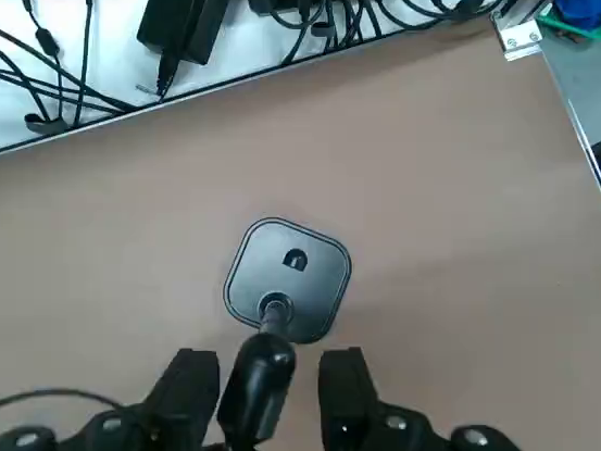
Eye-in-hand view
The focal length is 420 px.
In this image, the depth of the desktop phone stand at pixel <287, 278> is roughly 46 cm.
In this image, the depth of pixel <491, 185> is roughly 51 cm.
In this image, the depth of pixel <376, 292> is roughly 48 cm.
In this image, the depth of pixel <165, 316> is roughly 46 cm.
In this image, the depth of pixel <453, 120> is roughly 51 cm.
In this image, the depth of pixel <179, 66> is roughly 51 cm.
